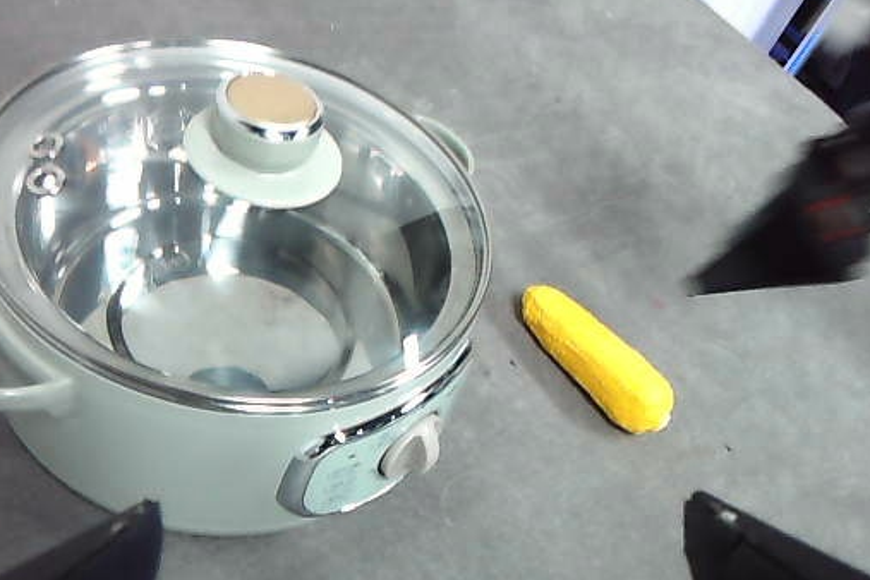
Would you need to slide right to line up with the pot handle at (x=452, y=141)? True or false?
True

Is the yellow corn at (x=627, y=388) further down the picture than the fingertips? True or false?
False

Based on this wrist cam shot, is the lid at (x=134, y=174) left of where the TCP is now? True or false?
True

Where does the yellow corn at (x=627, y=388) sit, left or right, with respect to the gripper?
Right

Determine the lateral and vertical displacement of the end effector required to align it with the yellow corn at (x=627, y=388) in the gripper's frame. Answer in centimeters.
Right 13 centimeters, then down 12 centimeters

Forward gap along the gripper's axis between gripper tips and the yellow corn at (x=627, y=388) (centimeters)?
36 centimeters

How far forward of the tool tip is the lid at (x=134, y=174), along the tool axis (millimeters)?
312 millimeters

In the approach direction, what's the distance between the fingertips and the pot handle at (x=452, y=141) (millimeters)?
379 millimeters

